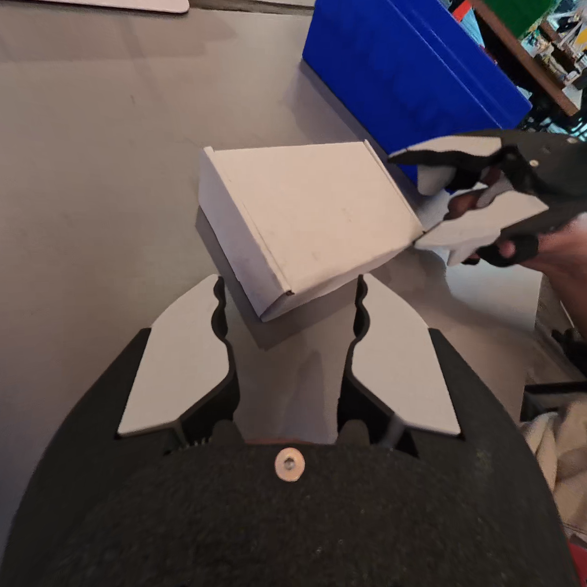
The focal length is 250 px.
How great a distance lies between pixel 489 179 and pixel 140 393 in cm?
32.0

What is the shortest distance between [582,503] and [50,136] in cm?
56.8

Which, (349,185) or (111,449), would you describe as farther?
(349,185)

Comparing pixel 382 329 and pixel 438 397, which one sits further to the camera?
pixel 382 329

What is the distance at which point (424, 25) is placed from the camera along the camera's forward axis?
0.390 m

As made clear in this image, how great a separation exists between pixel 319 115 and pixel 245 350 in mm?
306

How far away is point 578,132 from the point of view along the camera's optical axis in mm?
2202

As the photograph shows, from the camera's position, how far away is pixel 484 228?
0.181 metres

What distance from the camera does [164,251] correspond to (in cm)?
17.1

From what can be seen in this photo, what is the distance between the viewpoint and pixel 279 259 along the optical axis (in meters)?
0.141

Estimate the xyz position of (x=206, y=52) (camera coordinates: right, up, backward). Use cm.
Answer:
(-9.3, 25.9, -26.5)

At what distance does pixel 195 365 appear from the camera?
0.074 meters

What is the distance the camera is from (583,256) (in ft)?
0.754

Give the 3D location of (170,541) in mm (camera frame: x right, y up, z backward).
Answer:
(-20, -40, -40)

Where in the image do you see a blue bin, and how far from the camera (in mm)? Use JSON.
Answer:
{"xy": [413, 79], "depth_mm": 278}

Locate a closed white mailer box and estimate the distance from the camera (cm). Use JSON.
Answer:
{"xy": [305, 219], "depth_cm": 16.0}

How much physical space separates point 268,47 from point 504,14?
149.1 centimetres

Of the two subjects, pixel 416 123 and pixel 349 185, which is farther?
pixel 416 123

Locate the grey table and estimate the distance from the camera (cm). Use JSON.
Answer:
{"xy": [94, 190], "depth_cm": 16.6}

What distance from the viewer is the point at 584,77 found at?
1315mm
